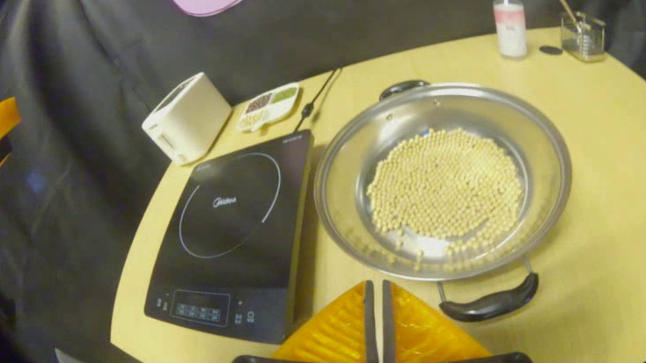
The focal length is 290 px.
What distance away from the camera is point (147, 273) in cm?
48.0

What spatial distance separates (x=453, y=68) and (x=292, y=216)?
17.89 inches

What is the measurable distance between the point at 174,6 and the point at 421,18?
0.628m

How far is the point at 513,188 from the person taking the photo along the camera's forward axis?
0.252m

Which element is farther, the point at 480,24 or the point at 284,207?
the point at 480,24

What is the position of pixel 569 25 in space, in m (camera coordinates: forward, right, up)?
(0.314, 0.478, 0.367)

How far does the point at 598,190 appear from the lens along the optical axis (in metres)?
0.207

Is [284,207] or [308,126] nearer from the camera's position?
[284,207]

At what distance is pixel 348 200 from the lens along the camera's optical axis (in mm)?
330

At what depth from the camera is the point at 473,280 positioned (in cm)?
23.1

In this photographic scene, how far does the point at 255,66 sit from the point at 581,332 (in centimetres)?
84.9

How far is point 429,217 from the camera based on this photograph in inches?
11.40

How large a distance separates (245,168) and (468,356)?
1.366ft

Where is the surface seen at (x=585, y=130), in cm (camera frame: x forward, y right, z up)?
(25.8, 35.8, 8.0)

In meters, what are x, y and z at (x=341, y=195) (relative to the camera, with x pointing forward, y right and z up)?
(0.327, 0.022, -0.019)

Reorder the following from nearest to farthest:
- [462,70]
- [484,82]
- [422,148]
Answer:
[422,148]
[484,82]
[462,70]

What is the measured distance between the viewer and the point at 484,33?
1.723 ft

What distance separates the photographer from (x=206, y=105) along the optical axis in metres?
0.677

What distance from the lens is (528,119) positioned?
23.7 cm

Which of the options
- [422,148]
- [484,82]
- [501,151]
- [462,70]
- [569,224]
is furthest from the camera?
[462,70]

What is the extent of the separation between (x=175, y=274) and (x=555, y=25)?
1010 mm

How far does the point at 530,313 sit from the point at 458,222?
134 millimetres
